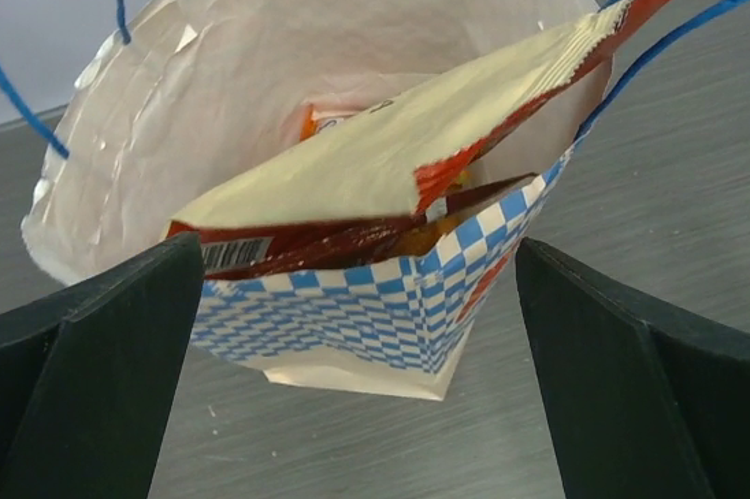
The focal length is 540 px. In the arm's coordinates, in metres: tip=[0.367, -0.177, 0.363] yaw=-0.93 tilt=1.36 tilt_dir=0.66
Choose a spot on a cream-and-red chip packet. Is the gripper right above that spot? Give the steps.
Cream-and-red chip packet: pixel (333, 201)
Going straight down, the gripper lands at: (401, 369)
Gap right in the picture ≈ -0.011 m
Gap up in the picture ≈ 0.025 m
Picture right, in the arm's axes = (cos(yaw), sin(yaw)) = (cos(-0.93), sin(-0.93)) = (0.598, -0.802)
Picture up, in the arm's axes = (-sin(yaw), cos(yaw)) = (0.802, 0.598)
Move = gap right * picture right + gap up * picture up = -0.011 * (0.598, -0.802) + 0.025 * (0.802, 0.598) = (0.013, 0.024) m
Goal = tip + move = (0.367, -0.177) + (0.013, 0.024) = (0.380, -0.153) m
Distance to move = sqrt(0.013^2 + 0.024^2) = 0.027 m
Lined up (within 0.02 m)? 0.027 >= 0.02, so no
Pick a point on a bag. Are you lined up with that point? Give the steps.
Bag: pixel (293, 11)
Going straight down, the gripper lands at: (401, 369)
Gap right in the picture ≈ -0.071 m
Gap up in the picture ≈ 0.250 m
Picture right, in the arm's axes = (cos(yaw), sin(yaw)) = (cos(-0.93), sin(-0.93)) = (0.598, -0.802)
Picture up, in the arm's axes = (-sin(yaw), cos(yaw)) = (0.802, 0.598)
Move = gap right * picture right + gap up * picture up = -0.071 * (0.598, -0.802) + 0.250 * (0.802, 0.598) = (0.158, 0.206) m
Goal = tip + move = (0.367, -0.177) + (0.158, 0.206) = (0.525, 0.029) m
Distance to move = sqrt(0.158^2 + 0.206^2) = 0.260 m
Lined up (within 0.02 m)? 0.260 >= 0.02, so no
